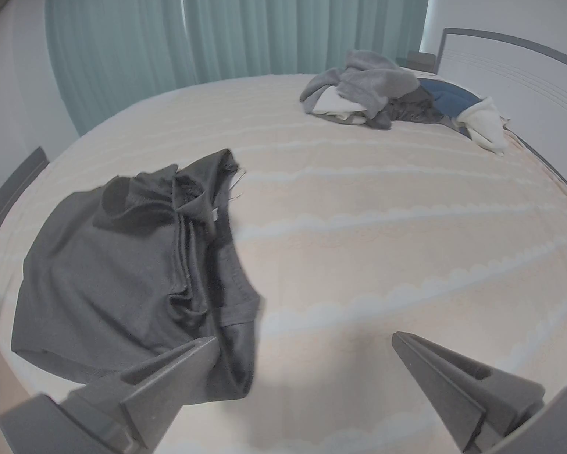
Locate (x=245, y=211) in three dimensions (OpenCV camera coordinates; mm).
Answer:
(-35, -14, 173)

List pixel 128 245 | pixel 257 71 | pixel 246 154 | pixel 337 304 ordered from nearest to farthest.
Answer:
1. pixel 337 304
2. pixel 128 245
3. pixel 246 154
4. pixel 257 71

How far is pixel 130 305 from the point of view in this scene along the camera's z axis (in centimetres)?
10.1

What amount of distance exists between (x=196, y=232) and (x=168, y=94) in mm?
1310

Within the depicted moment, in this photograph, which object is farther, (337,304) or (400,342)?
(337,304)

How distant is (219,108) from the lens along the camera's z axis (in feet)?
1.449

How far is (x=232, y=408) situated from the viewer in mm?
74

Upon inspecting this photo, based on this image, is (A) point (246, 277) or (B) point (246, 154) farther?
(B) point (246, 154)

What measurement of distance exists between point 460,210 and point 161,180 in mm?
338

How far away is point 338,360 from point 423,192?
7.67 inches

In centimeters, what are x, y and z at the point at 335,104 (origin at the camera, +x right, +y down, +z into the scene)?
(8.8, -22.0, 30.2)

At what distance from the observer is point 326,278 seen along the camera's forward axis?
12.4 centimetres

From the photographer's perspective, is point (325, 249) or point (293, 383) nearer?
point (293, 383)

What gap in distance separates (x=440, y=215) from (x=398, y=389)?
0.165 m

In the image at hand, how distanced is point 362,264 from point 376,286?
0.77 inches

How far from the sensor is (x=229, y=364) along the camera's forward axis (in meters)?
0.085

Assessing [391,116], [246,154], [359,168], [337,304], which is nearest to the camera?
[337,304]

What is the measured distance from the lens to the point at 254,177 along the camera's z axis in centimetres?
20.9

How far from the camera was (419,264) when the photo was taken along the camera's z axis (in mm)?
123

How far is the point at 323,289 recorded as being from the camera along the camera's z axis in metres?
0.119

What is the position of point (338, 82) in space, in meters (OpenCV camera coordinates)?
(0.109, -0.307, 0.342)

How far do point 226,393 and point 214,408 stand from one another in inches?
0.59

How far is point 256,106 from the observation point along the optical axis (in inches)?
16.35
